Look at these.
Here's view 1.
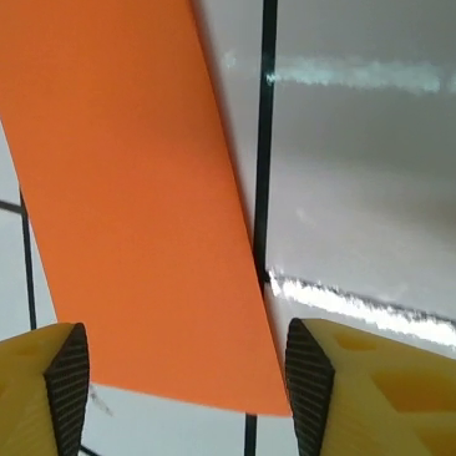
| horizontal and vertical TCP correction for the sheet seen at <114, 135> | left: 2.2 centimetres / up: 0.9 centimetres |
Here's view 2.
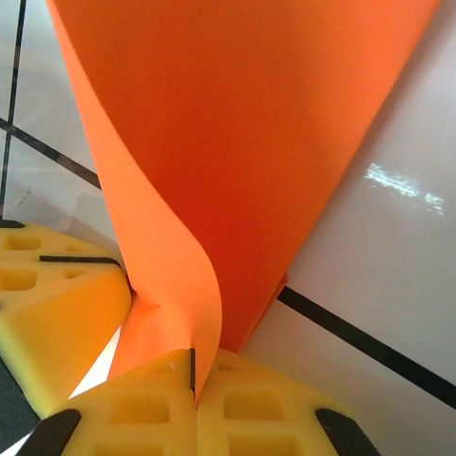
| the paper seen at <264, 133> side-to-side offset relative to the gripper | right: 1.2 centimetres |
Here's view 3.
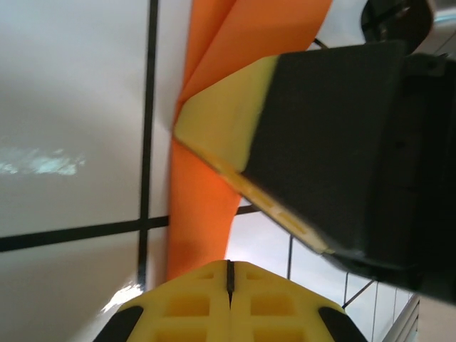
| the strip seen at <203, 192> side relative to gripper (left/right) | left |
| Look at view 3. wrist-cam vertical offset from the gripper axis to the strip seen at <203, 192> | up: 1.5 centimetres |
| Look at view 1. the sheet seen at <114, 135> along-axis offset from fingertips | 8.0 centimetres |
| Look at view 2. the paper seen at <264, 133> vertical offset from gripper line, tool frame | up: 5.7 centimetres |
